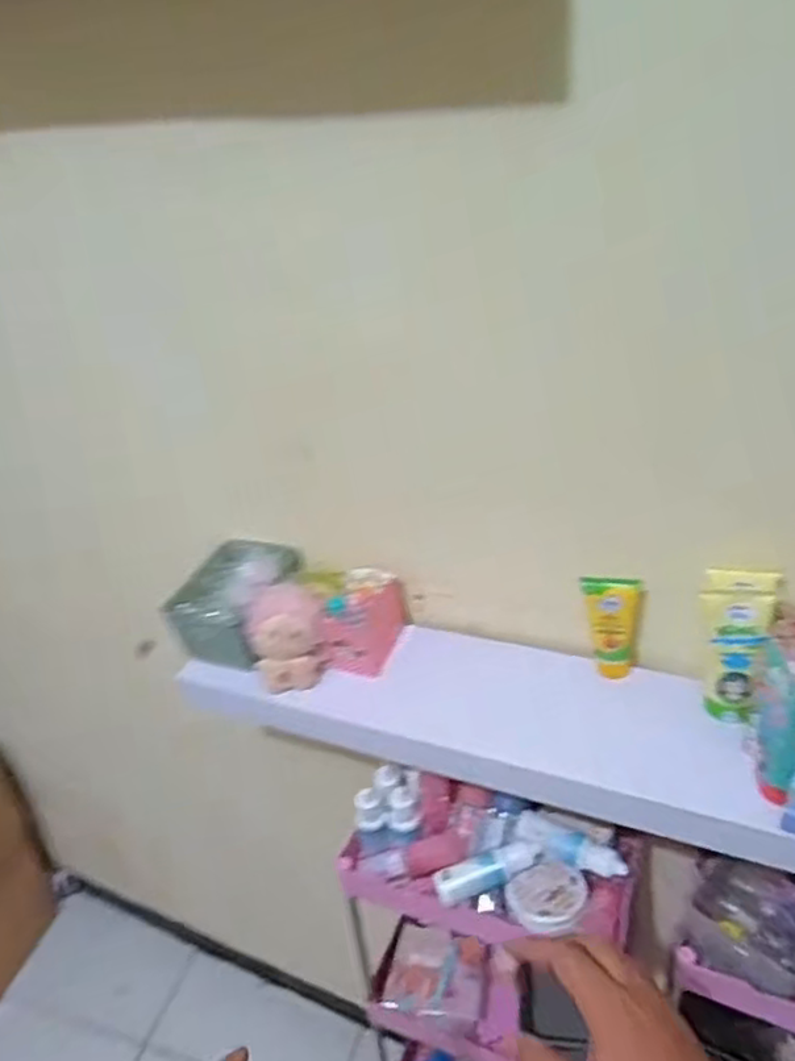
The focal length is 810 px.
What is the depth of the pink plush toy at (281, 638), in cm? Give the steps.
Edges: (285, 581), (285, 691)
True size: about 11.9 cm
Size in the image = 691 - 581 = 110 px
Distance = focal length * true size / size in the image = 810 * 11.9 / 110 = 87.6 cm
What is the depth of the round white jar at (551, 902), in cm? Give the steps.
Edges: (503, 895), (589, 895)
True size: about 8.6 cm
Size in the image = 589 - 503 = 86 px
Distance = focal length * true size / size in the image = 810 * 8.6 / 86 = 81.0 cm
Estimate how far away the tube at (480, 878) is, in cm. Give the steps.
Edges: (435, 893), (540, 848)
True size: about 11.5 cm
Size in the image = sqrt((540 - 435)^2 + (893 - 848)^2) = 114 px
Distance = focal length * true size / size in the image = 810 * 11.5 / 114 = 81.7 cm
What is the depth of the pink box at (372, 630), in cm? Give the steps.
Edges: (367, 568), (367, 677)
True size: about 11.9 cm
Size in the image = 677 - 568 = 109 px
Distance = focal length * true size / size in the image = 810 * 11.9 / 109 = 88.4 cm
